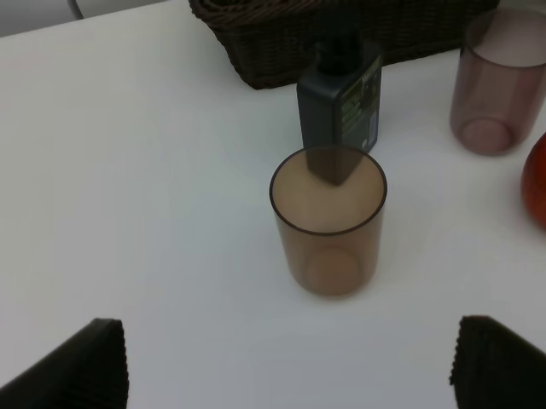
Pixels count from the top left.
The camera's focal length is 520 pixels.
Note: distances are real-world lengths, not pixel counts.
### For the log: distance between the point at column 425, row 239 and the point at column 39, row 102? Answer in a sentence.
distance from the point at column 425, row 239 to the point at column 39, row 102 is roughly 0.419 m

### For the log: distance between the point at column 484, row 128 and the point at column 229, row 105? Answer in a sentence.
distance from the point at column 484, row 128 to the point at column 229, row 105 is roughly 0.238 m

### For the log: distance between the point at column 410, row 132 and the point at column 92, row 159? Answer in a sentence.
distance from the point at column 410, row 132 to the point at column 92, row 159 is roughly 0.297 m

